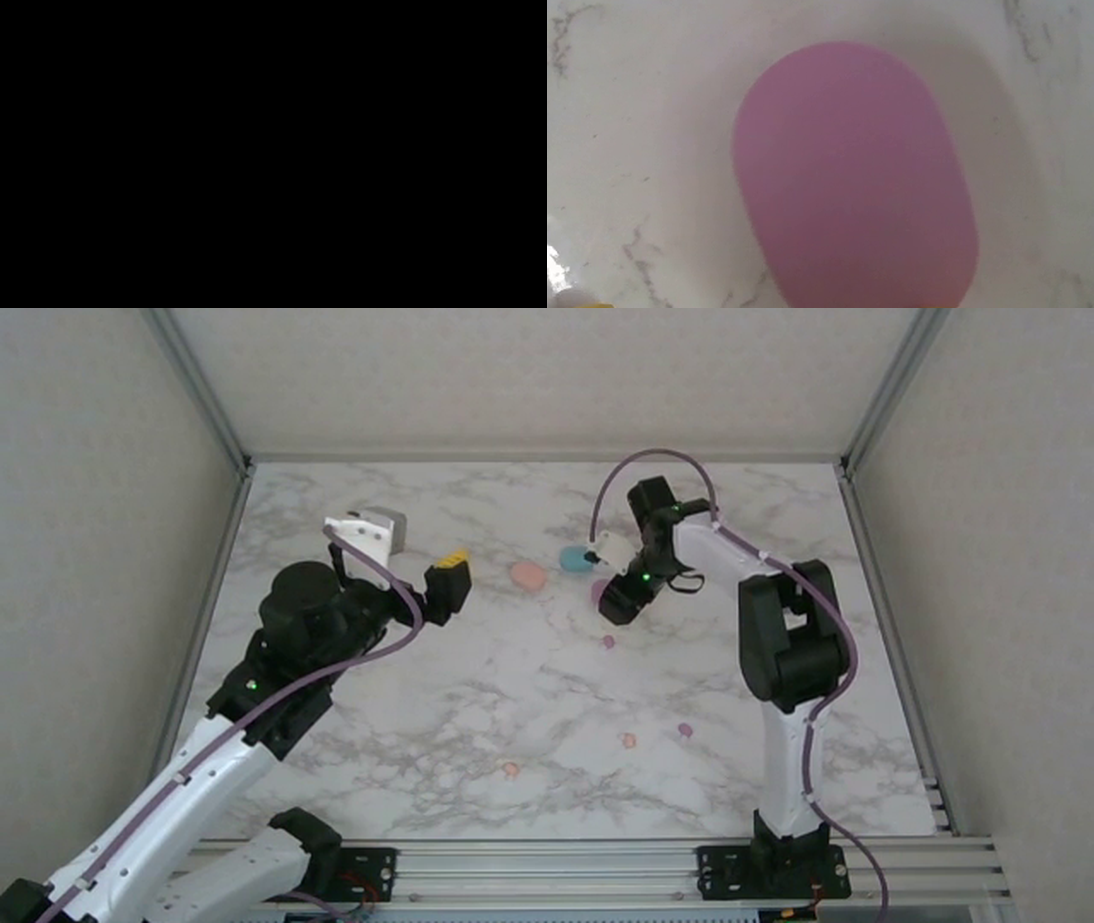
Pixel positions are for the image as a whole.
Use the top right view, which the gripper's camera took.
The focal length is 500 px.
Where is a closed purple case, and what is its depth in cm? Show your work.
Location: (854, 192)
Edge pixels: (756, 233), (956, 155)
Apparent span = √((956 - 756)² + (233 - 155)²) = 215 px
True span ≈ 4.0 cm
Depth = focal length × true span / apparent span = 500 × 4.0 / 215 = 9.3 cm
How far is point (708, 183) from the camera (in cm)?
12.0
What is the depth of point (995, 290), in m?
0.116
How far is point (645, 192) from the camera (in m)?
0.121
